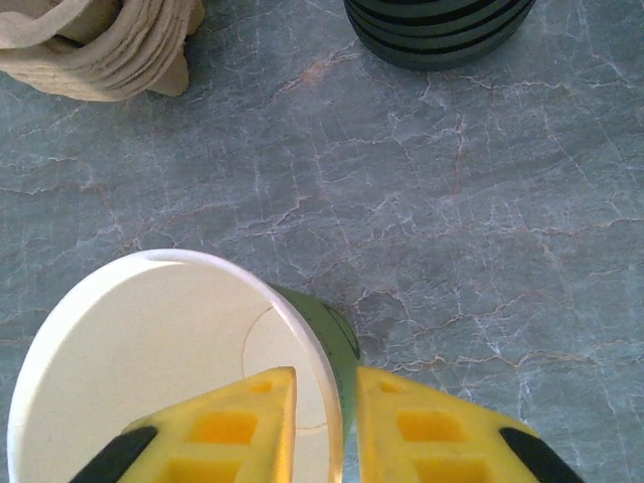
**Question:** Which way in the image should the black lids located at (x=438, y=29) be dragged so it ends up nearer the cup located at (x=151, y=382), left or right?
Options: left | right
**Answer:** left

**Question:** If the image is revealed gradually from the bottom up, which of the black lids located at (x=438, y=29) or the cup located at (x=151, y=382) appears first?
Options: the black lids | the cup
**Answer:** the cup

**Question:** Drag the black lids located at (x=438, y=29) horizontally toward the nearest side edge of the frame. Which of its sides is at the front, left or right?
Options: right | left
**Answer:** right

**Question:** If the goal is to get the cup located at (x=151, y=382) farther from the photo's vertical midline, should I tap its right or left side?
Options: left | right
**Answer:** right

**Question:** If the picture were mirrored top-to-bottom, would the black lids located at (x=438, y=29) then sit nearer the bottom edge than the cup located at (x=151, y=382)?
Options: yes | no
**Answer:** yes

